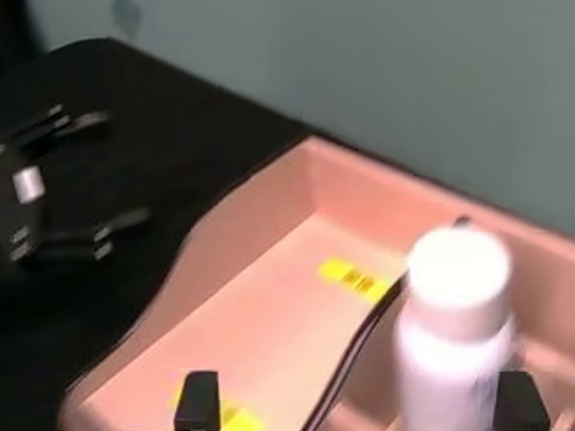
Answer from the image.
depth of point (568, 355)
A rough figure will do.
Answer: ~13 in
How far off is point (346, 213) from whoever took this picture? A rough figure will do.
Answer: ~16 in
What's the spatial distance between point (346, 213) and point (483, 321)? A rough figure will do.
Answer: ~7 in
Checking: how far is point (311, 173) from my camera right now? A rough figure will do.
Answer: ~16 in
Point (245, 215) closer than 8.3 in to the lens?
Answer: nope
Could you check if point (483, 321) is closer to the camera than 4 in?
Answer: nope
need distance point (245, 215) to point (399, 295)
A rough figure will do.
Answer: ~4 in
